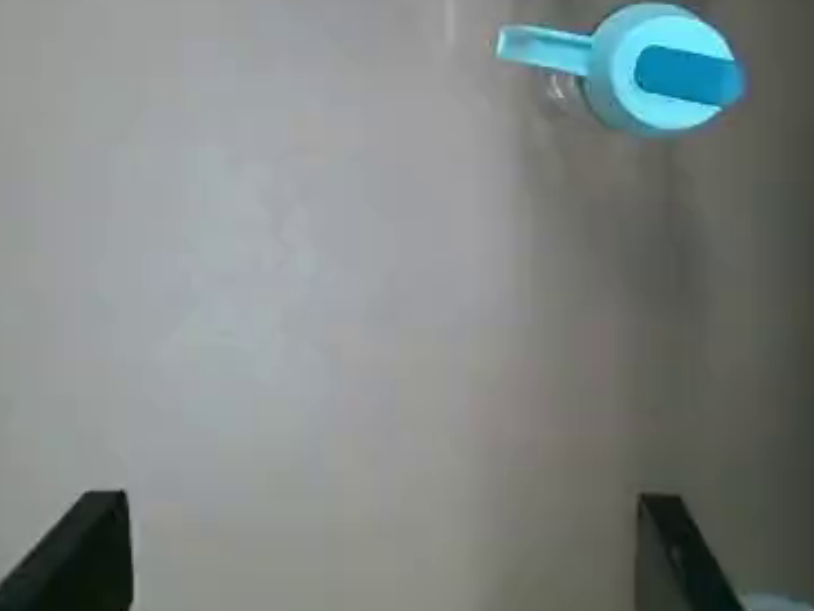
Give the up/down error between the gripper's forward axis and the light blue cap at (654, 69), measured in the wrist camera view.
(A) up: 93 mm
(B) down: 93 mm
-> (A) up: 93 mm
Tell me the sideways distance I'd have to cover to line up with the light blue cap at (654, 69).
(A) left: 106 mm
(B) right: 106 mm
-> (B) right: 106 mm
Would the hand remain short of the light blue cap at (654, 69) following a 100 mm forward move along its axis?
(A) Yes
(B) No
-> (A) Yes
